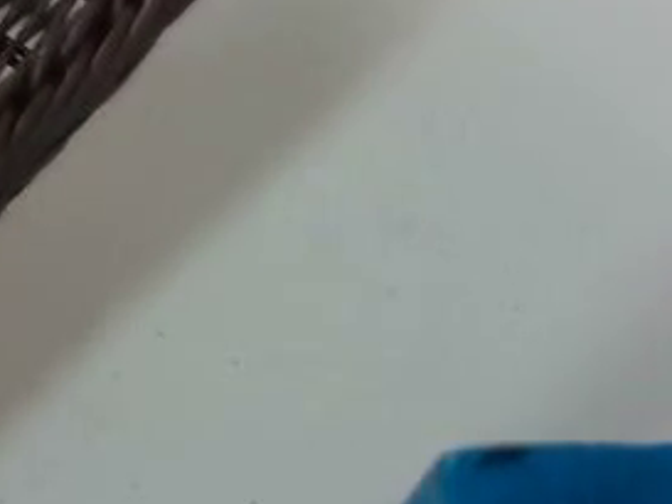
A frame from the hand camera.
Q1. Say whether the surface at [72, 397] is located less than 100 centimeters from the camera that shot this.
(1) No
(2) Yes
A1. (2) Yes

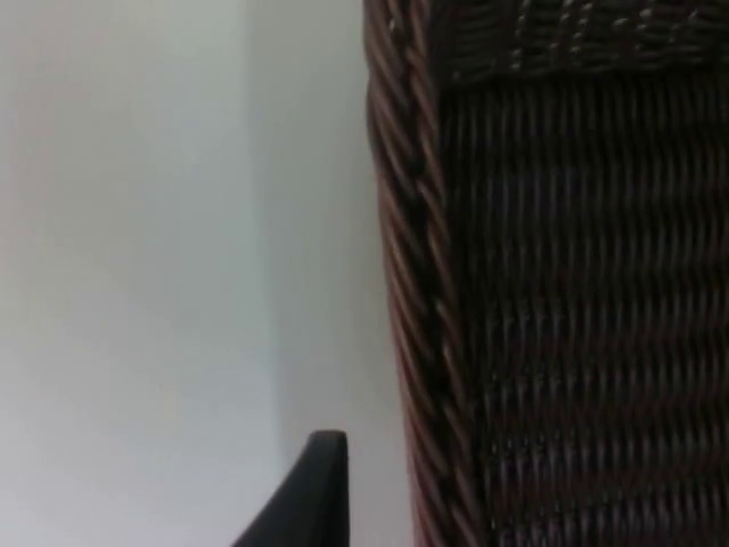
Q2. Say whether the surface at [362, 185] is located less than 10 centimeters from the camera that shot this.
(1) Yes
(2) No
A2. (2) No

